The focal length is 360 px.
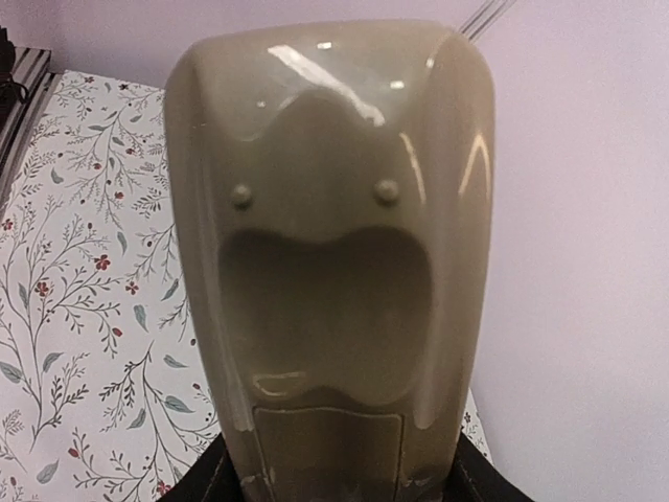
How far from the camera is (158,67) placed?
1.748 feet

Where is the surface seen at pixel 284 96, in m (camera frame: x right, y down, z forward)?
(-0.007, -0.020, 0.044)

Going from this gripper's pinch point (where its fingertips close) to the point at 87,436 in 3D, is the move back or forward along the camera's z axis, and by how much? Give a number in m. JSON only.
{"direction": "forward", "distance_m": 0.147}

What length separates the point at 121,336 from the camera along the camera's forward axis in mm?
313

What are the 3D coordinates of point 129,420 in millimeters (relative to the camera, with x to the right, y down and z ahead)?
(-198, 164, 274)

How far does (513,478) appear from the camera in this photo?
488 millimetres

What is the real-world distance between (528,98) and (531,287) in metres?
0.334

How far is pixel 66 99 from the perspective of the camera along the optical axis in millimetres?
400

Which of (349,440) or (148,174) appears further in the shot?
(148,174)

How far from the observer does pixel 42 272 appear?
287 millimetres

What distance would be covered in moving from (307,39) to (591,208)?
22.43 inches

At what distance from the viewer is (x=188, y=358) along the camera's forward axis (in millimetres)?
346

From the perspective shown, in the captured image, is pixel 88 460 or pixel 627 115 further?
pixel 627 115

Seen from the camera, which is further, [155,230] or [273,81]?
[155,230]

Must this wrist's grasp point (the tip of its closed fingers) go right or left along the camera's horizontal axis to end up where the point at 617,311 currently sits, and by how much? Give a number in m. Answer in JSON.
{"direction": "right", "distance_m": 0.412}

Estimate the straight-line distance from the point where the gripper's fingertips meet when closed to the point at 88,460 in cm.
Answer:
29.9

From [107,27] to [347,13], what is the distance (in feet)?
1.394

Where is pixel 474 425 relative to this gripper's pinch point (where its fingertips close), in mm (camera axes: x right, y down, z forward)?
(237, 252, 441)

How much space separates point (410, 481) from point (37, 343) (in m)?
0.360

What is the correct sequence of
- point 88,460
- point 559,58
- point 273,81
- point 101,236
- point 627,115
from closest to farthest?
1. point 273,81
2. point 88,460
3. point 101,236
4. point 627,115
5. point 559,58

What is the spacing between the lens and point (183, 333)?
35.7 cm

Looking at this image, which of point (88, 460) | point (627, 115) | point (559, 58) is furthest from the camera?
point (559, 58)

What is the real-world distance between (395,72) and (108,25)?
643 millimetres

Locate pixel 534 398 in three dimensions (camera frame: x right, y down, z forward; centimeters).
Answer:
(32.9, 24.8, 49.3)

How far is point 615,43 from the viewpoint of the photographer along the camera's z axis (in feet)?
1.305

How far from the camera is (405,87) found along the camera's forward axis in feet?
0.149

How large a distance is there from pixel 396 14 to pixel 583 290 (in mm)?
588
